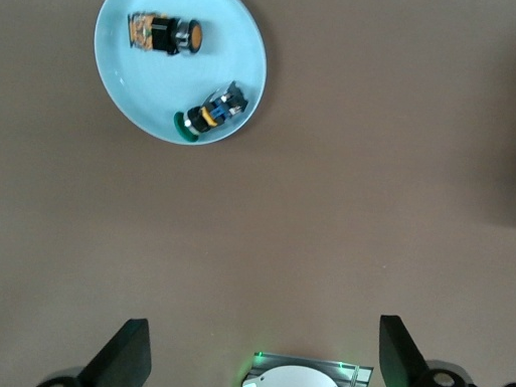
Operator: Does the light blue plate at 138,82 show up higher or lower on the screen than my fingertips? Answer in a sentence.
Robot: In the frame, the light blue plate at 138,82 appears higher than the fingertips.
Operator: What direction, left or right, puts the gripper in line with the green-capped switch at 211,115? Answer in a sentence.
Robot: In this image, the green-capped switch at 211,115 sits on the gripper's left.
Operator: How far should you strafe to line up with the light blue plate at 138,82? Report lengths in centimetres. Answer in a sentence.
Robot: The lateral shift required before the jaws line up with the light blue plate at 138,82 is 16.4 cm left.
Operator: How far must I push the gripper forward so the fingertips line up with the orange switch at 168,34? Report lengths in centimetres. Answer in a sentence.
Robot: The gripper's remaining advance to be level with the orange switch at 168,34 is 23.7 cm.
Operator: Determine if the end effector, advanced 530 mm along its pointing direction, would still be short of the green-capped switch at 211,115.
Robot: No.
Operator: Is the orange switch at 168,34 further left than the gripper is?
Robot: Yes.
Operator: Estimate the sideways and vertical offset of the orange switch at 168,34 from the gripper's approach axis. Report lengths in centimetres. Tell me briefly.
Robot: The gripper should go 11.2 cm left and 18.4 cm up.
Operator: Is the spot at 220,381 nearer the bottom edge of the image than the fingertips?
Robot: Yes.
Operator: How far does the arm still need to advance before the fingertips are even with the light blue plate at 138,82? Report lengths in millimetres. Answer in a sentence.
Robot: Looking down the gripper's axis, the fingertips are behind the light blue plate at 138,82 by 288 mm.
